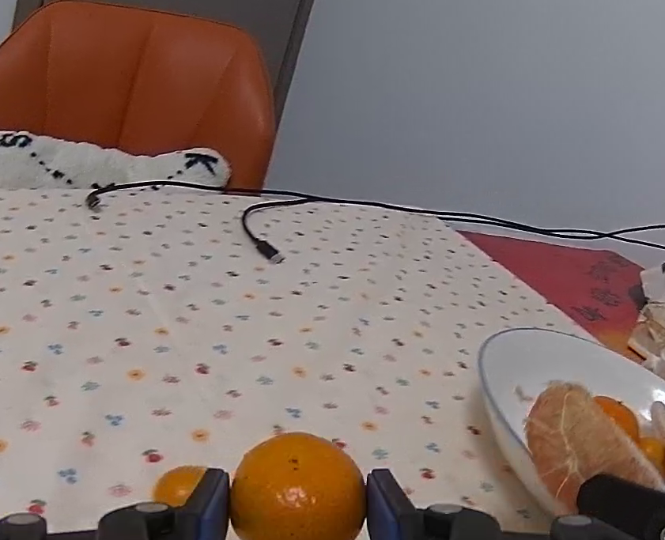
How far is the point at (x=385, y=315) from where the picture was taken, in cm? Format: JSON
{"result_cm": 42.4}
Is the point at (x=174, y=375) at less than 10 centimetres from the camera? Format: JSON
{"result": false}
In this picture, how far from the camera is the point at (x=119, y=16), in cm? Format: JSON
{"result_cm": 86.9}
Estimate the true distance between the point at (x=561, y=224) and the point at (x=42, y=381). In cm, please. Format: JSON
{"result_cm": 103.4}
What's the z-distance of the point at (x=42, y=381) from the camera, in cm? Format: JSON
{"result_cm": 24.8}
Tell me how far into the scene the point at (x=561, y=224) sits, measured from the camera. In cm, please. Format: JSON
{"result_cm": 109.1}
